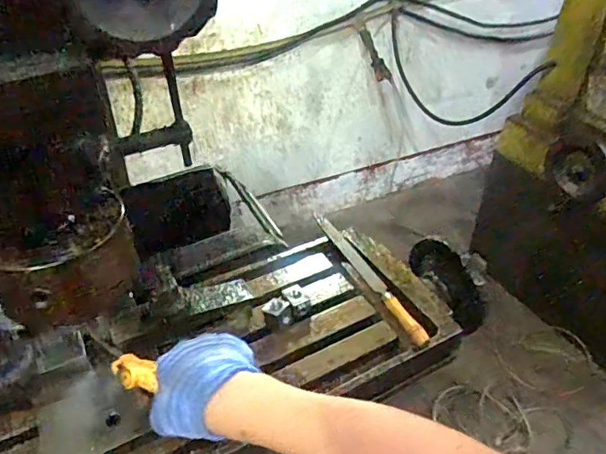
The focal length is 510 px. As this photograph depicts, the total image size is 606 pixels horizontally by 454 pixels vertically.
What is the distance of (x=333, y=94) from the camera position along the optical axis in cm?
195.5

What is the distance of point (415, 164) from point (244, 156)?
85.5 cm

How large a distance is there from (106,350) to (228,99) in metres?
1.353

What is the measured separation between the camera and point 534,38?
6.977ft

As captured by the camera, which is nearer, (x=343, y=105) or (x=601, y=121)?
(x=601, y=121)

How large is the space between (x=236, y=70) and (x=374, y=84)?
1.803ft

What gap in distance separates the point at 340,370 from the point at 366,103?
1573 mm

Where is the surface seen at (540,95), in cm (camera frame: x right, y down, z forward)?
(74.8, -41.6, 159.7)

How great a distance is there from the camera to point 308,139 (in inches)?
79.60

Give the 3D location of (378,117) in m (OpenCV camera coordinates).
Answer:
(0.307, -0.446, 2.073)

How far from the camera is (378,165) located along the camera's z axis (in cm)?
225.9

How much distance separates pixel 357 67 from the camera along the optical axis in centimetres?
192.1

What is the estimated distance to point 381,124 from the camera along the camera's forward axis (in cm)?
211.2

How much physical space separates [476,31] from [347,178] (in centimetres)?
81.1

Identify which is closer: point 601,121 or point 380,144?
point 601,121

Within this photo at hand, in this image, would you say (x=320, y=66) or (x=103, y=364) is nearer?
(x=103, y=364)

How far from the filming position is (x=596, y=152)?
3.651 feet

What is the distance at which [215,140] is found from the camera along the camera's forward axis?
73.04 inches

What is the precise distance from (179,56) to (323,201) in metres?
0.874

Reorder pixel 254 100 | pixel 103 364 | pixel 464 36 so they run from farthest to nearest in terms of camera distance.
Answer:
pixel 464 36 > pixel 254 100 > pixel 103 364

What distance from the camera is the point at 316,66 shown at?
1877 millimetres

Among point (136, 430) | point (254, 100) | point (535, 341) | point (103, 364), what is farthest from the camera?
point (254, 100)

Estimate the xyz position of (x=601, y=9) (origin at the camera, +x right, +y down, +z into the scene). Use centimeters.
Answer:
(78.2, -57.2, 132.4)
